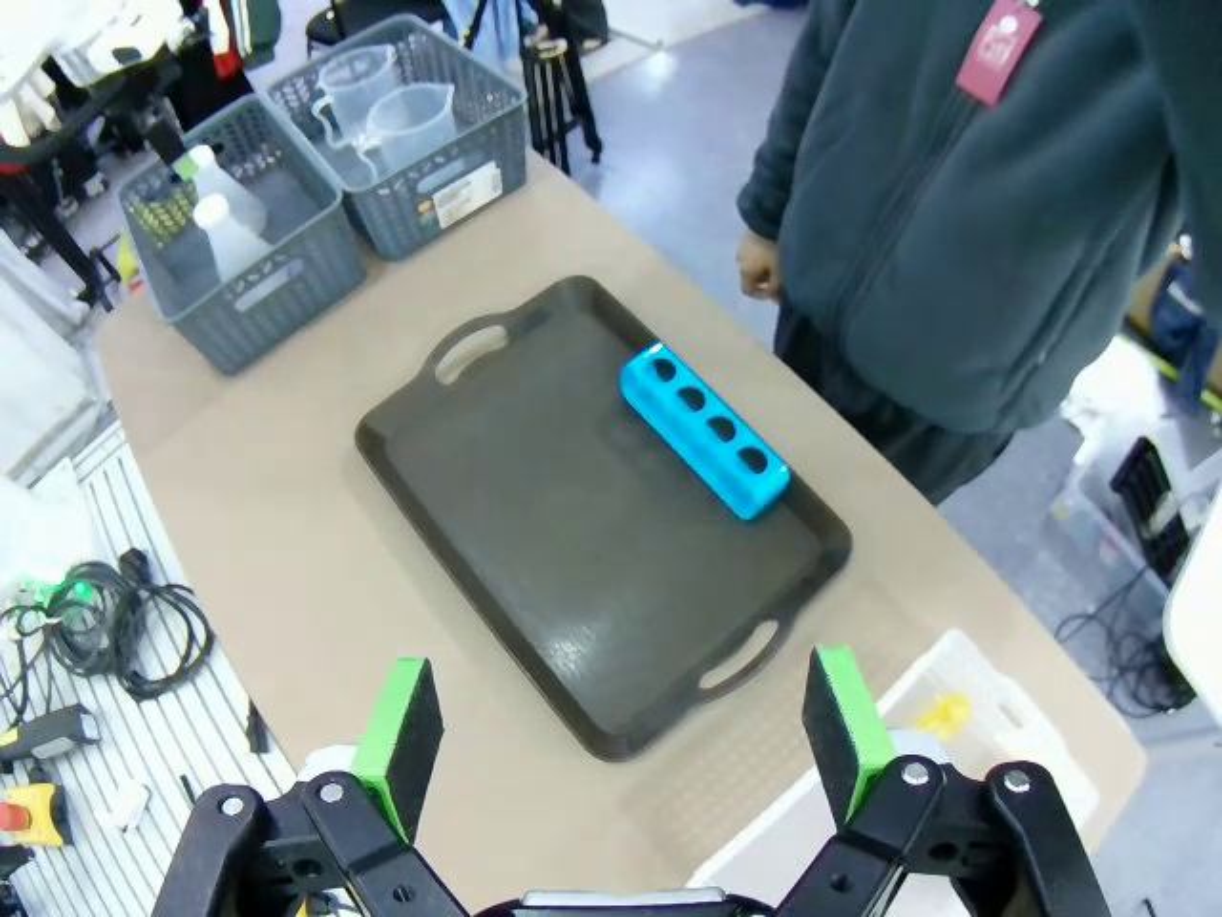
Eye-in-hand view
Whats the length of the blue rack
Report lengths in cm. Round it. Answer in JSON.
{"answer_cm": 18}
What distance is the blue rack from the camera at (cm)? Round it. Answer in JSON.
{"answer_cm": 58}
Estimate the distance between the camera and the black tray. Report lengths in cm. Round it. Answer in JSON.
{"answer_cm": 59}
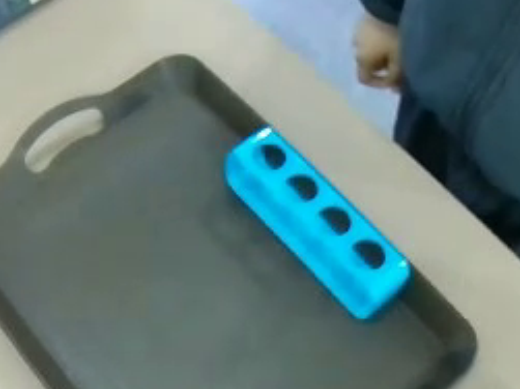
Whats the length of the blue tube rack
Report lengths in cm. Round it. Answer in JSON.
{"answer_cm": 17}
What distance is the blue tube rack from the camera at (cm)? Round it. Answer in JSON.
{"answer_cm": 58}
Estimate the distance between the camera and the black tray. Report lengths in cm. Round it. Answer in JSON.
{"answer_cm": 59}
